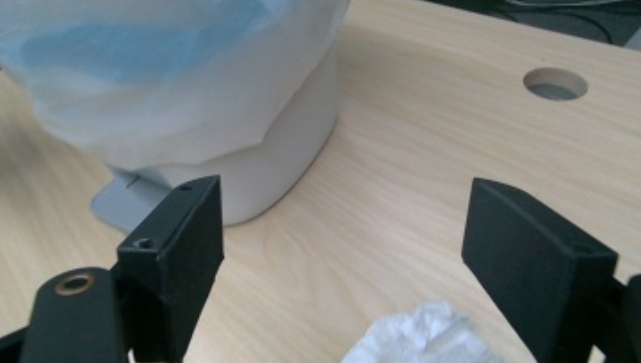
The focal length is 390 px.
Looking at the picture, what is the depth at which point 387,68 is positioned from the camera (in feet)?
1.261

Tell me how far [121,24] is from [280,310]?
17.0cm

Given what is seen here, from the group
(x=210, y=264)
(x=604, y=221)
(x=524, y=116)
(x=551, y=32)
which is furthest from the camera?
(x=551, y=32)

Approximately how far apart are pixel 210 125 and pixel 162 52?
0.043 m

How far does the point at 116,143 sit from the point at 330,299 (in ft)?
0.483

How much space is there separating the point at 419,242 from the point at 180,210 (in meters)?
0.198

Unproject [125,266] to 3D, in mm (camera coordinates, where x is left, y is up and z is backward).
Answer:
(33, -14, -65)

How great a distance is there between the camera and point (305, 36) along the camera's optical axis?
0.194 meters

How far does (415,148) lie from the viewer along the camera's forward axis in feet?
1.007

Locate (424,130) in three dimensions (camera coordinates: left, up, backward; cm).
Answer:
(-8.5, 4.2, -31.9)

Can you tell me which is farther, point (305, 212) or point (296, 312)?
point (305, 212)

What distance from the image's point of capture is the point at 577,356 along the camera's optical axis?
7.2 centimetres

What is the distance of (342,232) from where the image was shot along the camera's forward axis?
262 mm

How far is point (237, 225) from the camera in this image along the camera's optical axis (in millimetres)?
276

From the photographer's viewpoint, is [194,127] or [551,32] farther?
[551,32]

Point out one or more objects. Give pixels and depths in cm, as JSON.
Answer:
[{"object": "thin translucent plastic bag", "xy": [150, 75], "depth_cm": 16.7}]

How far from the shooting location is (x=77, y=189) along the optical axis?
1.044ft

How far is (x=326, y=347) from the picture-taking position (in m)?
0.213
